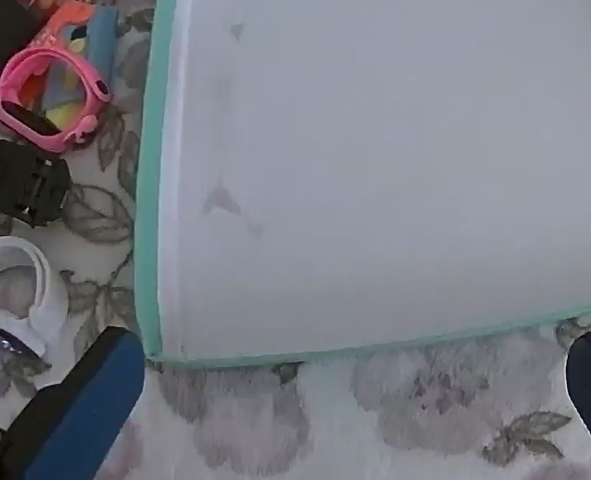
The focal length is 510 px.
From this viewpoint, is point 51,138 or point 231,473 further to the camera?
point 51,138

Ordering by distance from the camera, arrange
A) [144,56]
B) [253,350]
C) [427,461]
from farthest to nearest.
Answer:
[144,56], [253,350], [427,461]

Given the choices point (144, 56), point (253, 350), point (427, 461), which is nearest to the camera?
point (427, 461)

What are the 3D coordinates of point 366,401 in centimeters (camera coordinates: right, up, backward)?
(2.5, -6.1, -18.4)

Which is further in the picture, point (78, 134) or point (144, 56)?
point (144, 56)

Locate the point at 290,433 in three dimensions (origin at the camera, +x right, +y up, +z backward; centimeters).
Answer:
(-0.3, -7.3, -18.3)

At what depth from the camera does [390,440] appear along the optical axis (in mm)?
178

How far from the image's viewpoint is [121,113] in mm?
241

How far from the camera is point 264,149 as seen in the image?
0.726ft

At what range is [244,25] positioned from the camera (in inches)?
9.77

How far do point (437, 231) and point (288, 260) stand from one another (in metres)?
0.06

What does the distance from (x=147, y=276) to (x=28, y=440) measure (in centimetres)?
11.4

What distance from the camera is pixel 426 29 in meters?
0.23

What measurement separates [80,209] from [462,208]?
0.17 meters

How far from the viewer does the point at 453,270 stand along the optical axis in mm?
194

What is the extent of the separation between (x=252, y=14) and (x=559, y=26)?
16.6 centimetres

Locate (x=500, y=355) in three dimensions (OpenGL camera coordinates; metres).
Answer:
(0.077, -0.046, -0.183)

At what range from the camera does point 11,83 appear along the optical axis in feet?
0.74

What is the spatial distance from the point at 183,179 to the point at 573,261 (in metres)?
0.17

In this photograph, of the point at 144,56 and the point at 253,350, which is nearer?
the point at 253,350

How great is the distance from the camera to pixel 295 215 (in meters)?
0.21

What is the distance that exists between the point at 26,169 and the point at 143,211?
0.07 metres

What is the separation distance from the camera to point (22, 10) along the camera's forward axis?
0.751ft
